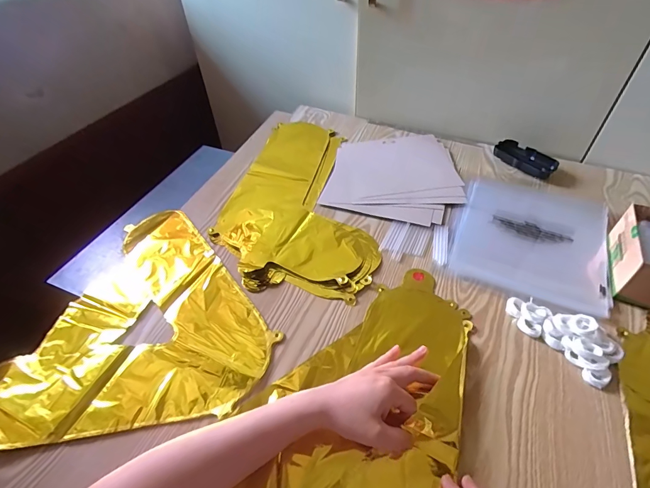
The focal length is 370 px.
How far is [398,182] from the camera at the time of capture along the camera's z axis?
66.9cm

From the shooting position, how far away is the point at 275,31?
119.6cm

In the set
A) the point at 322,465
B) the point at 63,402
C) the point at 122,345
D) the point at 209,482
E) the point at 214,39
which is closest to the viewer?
the point at 209,482

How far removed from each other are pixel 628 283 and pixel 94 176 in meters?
1.04

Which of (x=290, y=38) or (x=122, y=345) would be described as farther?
(x=290, y=38)

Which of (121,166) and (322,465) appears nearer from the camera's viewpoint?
(322,465)

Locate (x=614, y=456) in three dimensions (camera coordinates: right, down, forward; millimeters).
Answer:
(290, 213, 368)

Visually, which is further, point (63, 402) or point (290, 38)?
point (290, 38)

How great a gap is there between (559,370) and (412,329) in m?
0.17

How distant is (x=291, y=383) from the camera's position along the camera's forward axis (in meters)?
0.43

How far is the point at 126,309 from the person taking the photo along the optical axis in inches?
19.65

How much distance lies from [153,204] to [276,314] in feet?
1.27

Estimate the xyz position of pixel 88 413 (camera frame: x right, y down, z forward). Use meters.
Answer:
(-0.263, 0.189, 0.409)

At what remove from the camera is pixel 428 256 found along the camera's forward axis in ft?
1.81

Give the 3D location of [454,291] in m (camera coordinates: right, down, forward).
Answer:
(0.179, 0.066, 0.507)

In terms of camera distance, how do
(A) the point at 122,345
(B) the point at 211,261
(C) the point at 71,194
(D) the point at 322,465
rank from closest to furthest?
(D) the point at 322,465, (A) the point at 122,345, (B) the point at 211,261, (C) the point at 71,194

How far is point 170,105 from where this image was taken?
40.37 inches

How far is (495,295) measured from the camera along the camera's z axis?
50.1 cm

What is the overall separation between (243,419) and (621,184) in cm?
74.3

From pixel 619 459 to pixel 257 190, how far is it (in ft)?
1.98

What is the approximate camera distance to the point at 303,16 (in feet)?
4.06

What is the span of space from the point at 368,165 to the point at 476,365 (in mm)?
408

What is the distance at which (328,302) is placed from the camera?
19.77 inches
